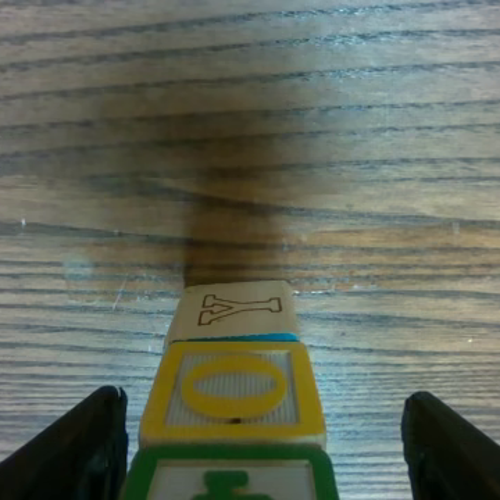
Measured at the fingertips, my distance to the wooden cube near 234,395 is 2.0 cm.
